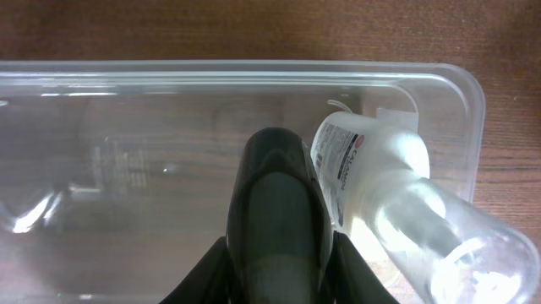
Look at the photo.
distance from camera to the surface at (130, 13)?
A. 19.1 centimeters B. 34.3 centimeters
A
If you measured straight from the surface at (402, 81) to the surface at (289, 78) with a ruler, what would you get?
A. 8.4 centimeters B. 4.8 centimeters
A
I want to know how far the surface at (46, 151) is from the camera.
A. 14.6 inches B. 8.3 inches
B
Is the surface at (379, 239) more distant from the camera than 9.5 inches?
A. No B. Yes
A
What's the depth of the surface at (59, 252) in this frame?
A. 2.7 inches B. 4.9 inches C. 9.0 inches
C
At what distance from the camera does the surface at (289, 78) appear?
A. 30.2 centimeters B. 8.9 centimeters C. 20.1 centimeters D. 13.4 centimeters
C
